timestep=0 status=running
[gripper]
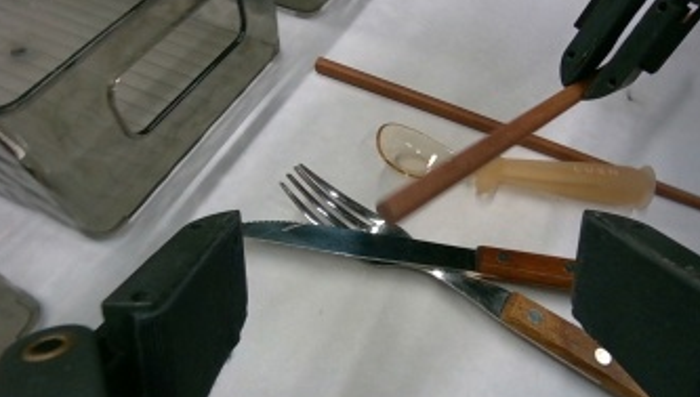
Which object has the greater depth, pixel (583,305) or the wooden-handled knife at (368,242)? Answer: the wooden-handled knife at (368,242)
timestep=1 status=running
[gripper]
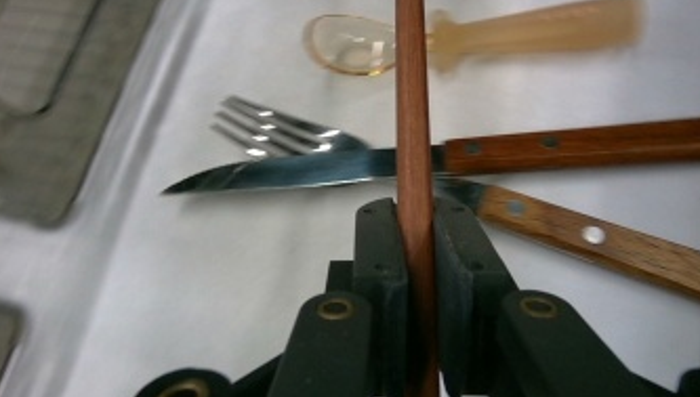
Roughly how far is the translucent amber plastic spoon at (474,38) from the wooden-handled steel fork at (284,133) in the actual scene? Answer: 3.3 in
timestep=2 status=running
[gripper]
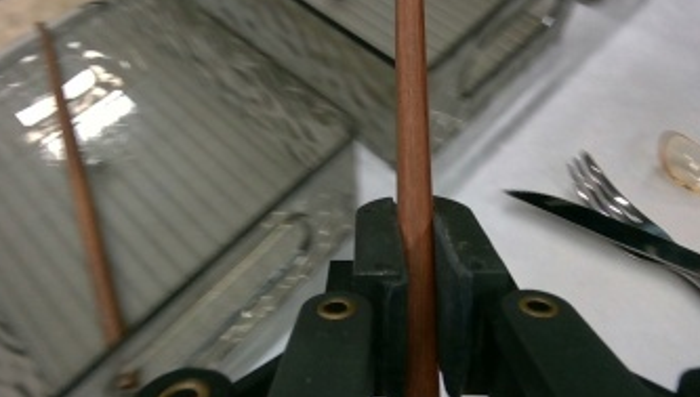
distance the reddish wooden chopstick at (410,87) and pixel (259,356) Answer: 5.7 in
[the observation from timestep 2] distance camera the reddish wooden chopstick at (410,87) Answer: 4.2 in
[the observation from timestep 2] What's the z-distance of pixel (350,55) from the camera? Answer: 7.6 in
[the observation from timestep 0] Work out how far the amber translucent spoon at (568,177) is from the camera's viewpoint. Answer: 8.0 in
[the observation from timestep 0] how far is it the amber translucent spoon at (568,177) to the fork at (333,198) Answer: 4.2 in
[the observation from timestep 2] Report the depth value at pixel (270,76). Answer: 11.0 in
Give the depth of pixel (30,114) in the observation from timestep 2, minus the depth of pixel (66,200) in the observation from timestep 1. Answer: 3.5 in
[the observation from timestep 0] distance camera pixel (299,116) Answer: 9.6 in
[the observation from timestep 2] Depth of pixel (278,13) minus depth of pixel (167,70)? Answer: -2.7 in
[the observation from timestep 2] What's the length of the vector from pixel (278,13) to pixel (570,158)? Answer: 6.5 in
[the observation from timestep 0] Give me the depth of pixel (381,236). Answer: 7.5 in
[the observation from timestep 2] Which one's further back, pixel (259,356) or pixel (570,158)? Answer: pixel (570,158)
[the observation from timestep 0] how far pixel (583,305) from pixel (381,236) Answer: 4.2 in
